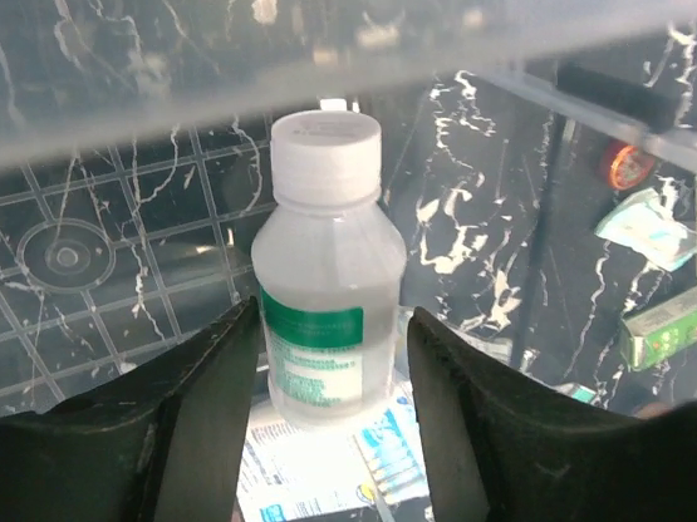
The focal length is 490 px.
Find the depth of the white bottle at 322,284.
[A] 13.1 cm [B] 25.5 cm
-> A
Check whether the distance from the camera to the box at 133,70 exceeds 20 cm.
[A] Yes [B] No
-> B
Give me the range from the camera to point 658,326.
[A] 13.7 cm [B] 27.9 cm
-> B
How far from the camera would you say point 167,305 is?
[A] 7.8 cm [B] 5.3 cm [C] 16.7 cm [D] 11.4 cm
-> C
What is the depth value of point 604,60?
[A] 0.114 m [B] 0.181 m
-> B
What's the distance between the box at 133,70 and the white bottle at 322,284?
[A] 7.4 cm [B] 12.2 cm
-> A
